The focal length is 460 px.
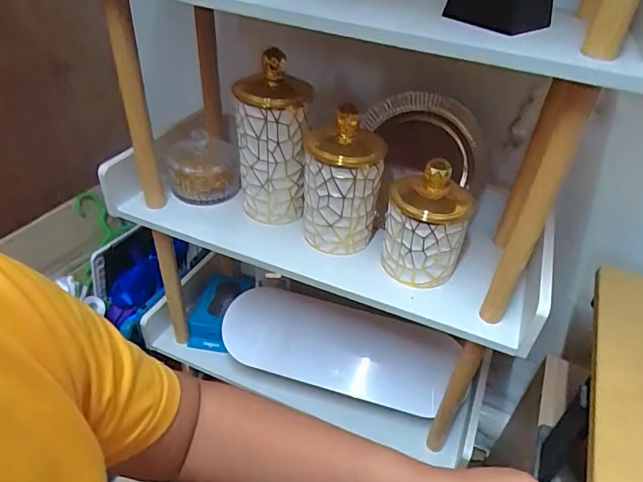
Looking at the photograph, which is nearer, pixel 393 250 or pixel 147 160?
pixel 393 250

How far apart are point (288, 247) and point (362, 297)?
136mm

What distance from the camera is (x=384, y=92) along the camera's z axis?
2.559 ft

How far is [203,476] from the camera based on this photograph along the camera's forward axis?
384mm

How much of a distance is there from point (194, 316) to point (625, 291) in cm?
72.3

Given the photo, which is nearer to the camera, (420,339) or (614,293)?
(614,293)

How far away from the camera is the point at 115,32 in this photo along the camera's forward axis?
0.567 metres

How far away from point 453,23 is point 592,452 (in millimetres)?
438

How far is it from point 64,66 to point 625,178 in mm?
1158

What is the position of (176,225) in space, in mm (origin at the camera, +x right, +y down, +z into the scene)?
(-204, -22, 672)

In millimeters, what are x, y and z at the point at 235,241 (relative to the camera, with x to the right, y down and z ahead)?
(-120, 1, 658)

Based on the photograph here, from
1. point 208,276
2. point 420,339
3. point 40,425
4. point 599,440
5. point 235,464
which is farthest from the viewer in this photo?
point 208,276

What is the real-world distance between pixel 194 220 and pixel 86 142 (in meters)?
0.629

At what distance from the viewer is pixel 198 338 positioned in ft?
2.937

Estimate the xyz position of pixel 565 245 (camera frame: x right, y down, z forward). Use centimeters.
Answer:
(42.9, 0.7, 78.5)

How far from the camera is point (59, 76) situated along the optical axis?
1.083 meters

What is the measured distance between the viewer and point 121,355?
1.028 feet

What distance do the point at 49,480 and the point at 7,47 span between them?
1037 millimetres

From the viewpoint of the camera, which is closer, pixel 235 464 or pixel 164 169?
pixel 235 464

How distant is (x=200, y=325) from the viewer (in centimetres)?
89.5

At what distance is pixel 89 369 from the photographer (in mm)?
277

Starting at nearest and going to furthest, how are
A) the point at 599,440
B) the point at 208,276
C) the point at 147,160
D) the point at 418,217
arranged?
the point at 599,440 < the point at 418,217 < the point at 147,160 < the point at 208,276

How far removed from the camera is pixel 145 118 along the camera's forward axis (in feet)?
2.133
